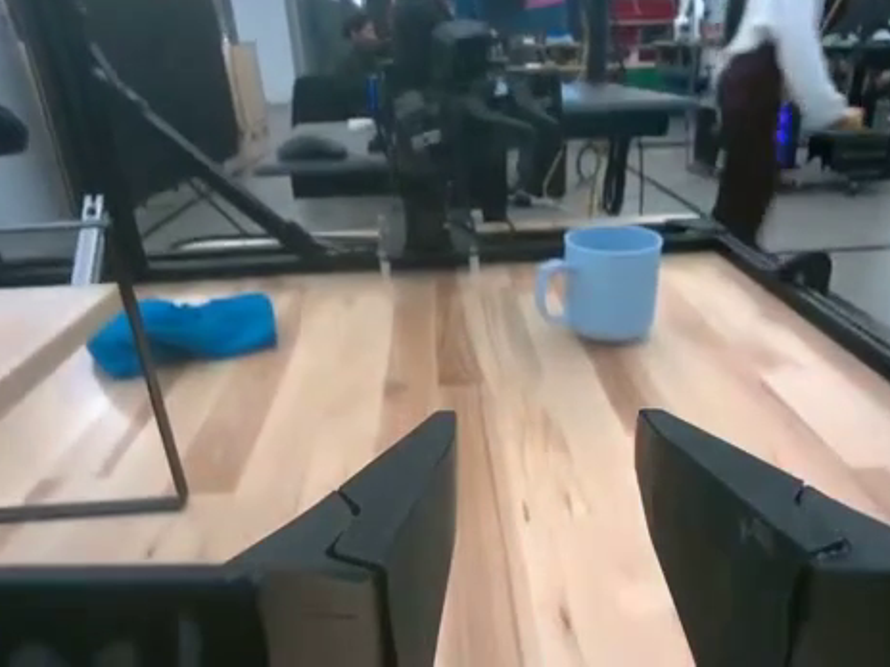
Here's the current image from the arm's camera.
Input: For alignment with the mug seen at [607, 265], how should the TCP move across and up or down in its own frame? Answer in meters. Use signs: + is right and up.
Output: [0.089, -0.083]
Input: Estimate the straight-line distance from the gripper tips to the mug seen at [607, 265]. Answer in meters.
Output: 0.434
